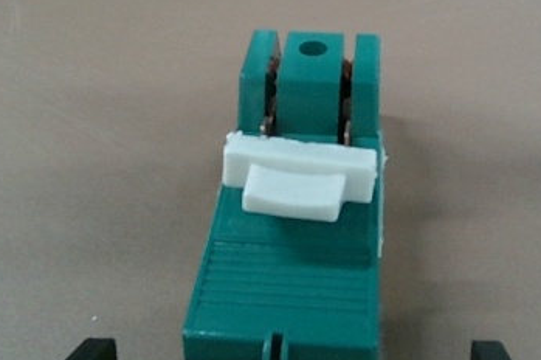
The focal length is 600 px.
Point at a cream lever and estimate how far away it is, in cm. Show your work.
Pixel: (296, 176)
Edge pixels: (224, 170), (372, 187)
Span in the image = √((372 - 224)² + (187 - 170)²) = 149 px
Actual span ≈ 3.7 cm
Distance from the camera = focal length × actual span / span in the image = 600 × 3.7 / 149 = 14.9 cm
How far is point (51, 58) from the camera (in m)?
0.266
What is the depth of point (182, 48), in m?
0.272
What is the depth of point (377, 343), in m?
0.130
